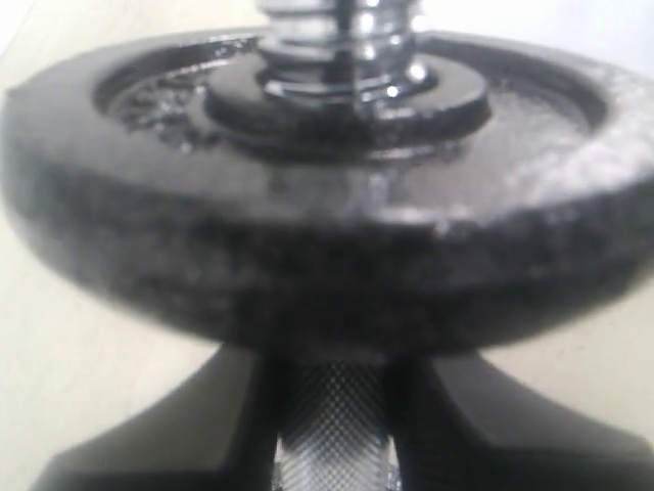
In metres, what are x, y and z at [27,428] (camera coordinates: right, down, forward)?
(-0.200, 0.138, 0.340)

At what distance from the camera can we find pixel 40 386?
0.35 m

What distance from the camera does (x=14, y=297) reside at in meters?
0.40

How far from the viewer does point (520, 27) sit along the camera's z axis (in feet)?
1.02

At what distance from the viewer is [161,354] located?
12.57 inches

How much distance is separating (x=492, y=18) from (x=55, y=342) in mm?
368

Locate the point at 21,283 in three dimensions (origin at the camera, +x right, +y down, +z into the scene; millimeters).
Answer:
(-241, 48, 404)

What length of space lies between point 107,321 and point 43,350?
0.06 metres

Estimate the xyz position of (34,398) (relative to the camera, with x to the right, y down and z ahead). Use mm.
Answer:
(-200, 120, 349)

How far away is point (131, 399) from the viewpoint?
315 millimetres

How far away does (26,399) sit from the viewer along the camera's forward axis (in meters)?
0.35

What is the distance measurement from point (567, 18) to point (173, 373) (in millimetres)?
318

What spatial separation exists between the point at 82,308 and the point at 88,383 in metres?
0.06

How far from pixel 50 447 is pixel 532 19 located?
15.91 inches

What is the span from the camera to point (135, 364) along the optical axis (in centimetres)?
32.5

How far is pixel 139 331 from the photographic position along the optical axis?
33.5 centimetres

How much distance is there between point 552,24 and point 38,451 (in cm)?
41.8

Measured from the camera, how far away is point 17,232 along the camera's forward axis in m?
0.43
